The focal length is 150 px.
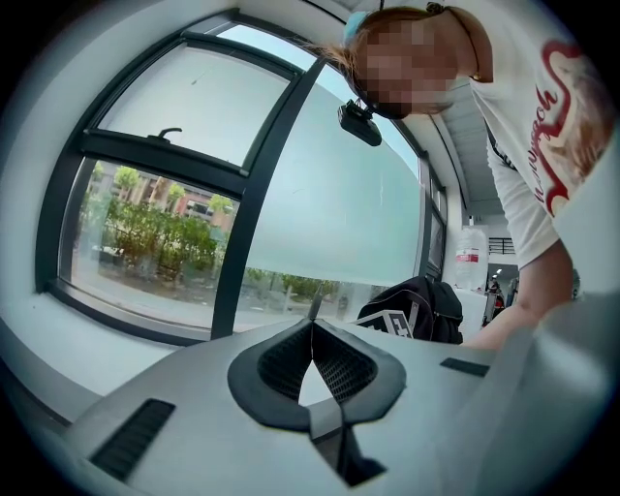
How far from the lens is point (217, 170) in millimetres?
441

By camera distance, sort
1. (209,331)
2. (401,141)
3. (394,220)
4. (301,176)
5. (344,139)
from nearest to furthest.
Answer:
(209,331) < (301,176) < (344,139) < (394,220) < (401,141)

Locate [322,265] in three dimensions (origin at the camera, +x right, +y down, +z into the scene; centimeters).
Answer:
(6.3, 10.1, 75.3)

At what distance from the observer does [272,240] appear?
0.625 meters

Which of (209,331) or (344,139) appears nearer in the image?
(209,331)

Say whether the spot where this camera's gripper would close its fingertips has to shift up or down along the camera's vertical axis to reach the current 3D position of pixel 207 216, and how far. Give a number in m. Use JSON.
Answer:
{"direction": "up", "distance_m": 0.171}

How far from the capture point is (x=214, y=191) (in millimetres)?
482

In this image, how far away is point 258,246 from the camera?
0.595 m

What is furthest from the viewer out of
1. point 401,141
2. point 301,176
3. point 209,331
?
point 401,141

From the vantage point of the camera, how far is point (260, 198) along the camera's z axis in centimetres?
49.6

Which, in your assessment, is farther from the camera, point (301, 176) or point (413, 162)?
point (413, 162)

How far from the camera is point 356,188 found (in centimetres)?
85.5

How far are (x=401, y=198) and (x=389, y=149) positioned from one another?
1.502 feet

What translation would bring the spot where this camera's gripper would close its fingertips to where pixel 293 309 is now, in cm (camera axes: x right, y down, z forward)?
(-9.2, 26.0, 57.7)

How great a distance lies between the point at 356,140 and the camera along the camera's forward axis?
33.89 inches

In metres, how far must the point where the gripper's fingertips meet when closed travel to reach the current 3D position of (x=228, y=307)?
0.475

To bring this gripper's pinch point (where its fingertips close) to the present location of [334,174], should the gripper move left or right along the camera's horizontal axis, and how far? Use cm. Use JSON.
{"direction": "right", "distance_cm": 13.2}

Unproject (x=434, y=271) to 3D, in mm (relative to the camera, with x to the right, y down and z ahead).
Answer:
(1642, 334, 1569)

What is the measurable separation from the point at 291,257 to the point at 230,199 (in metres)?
0.359

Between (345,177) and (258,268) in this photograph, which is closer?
(258,268)

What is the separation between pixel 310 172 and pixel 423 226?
4.549 ft

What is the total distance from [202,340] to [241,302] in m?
0.217

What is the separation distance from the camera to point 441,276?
1.694 m

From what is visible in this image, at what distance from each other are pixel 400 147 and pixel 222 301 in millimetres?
1949

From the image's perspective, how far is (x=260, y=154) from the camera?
0.488m

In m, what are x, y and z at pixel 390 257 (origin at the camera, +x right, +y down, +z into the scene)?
(0.640, 0.085, 1.067)

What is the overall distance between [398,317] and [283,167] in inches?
27.82
